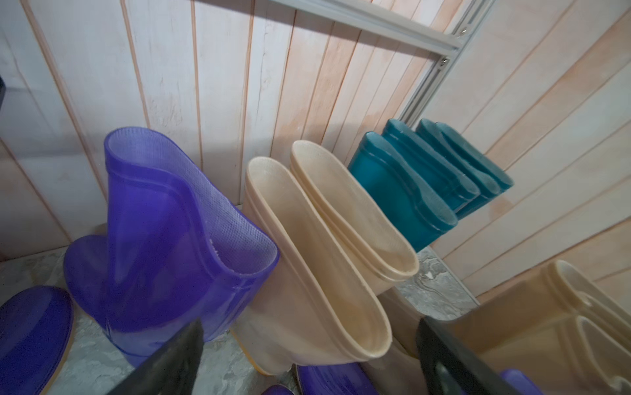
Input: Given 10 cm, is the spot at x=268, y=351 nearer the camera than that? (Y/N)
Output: N.
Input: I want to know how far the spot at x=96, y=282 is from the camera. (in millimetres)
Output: 276
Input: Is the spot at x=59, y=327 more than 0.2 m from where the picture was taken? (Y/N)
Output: Y.
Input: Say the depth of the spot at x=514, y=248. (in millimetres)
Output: 530
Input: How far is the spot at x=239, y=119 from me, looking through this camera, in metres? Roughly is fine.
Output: 0.38
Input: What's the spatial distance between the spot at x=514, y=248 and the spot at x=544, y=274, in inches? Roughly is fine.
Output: 14
